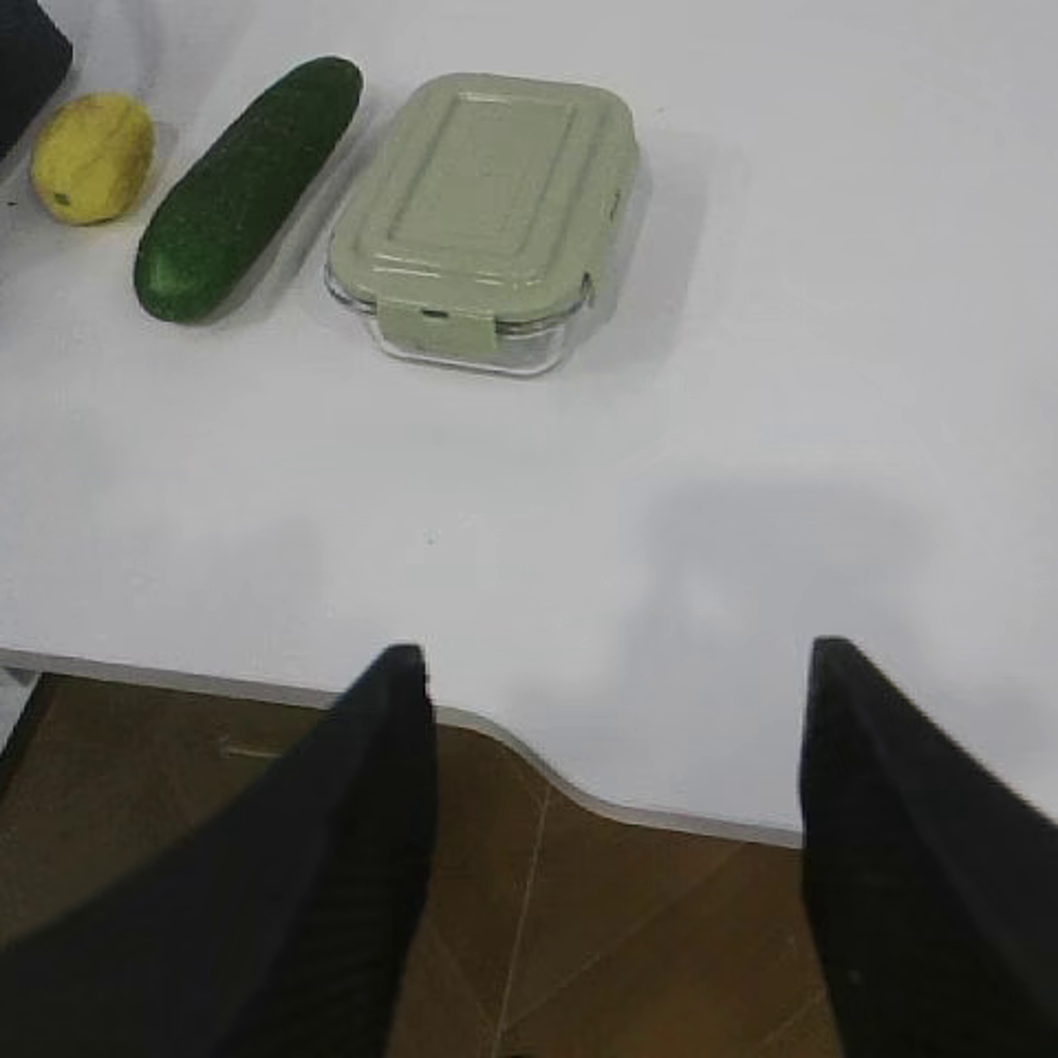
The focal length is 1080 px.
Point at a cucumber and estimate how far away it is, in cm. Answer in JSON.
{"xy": [236, 197], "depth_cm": 46.0}
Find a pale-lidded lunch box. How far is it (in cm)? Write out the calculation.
Location: (481, 219)
Edges: (358, 180), (607, 255)
Size in the image = sqrt((607 - 358)**2 + (255 - 180)**2) = 260 px
Real size ~ 10.5 cm
Distance from the camera = focal length * real size / size in the image = 1080 * 10.5 / 260 = 43.6 cm
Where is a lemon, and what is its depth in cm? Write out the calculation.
Location: (95, 144)
Edges: (92, 95), (92, 221)
Size in the image = 221 - 95 = 126 px
Real size ~ 5.8 cm
Distance from the camera = focal length * real size / size in the image = 1080 * 5.8 / 126 = 49.7 cm
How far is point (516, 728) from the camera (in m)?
0.355
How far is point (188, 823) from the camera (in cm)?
106.6
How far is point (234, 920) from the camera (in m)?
0.069
